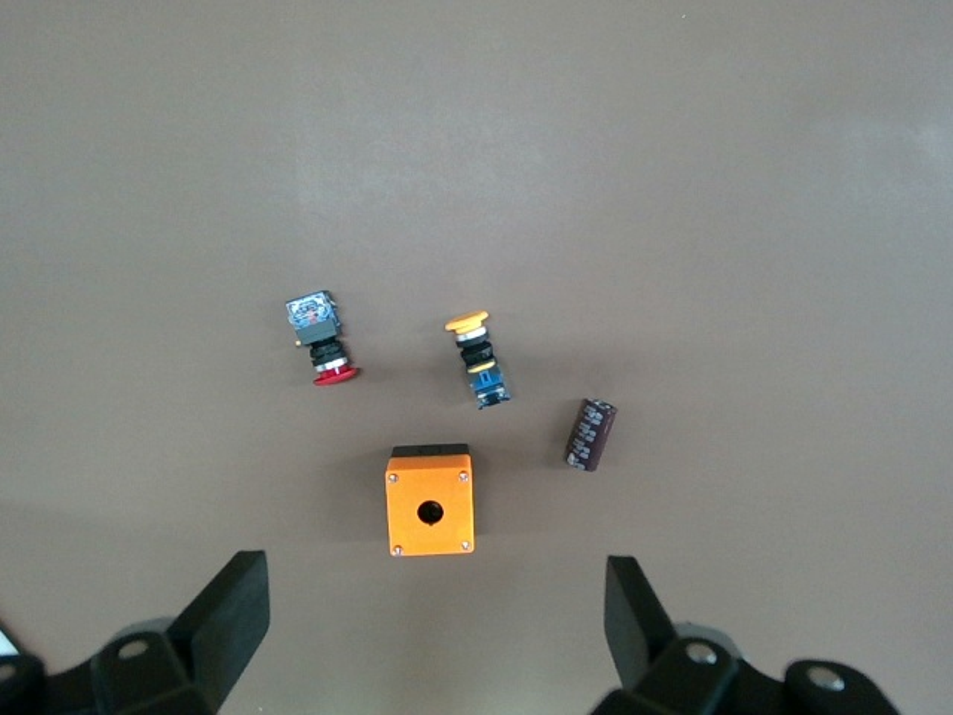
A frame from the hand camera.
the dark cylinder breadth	3.4 cm
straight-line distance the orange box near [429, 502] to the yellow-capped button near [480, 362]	13.1 cm
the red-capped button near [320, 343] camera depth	49.3 cm
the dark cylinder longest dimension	6.5 cm
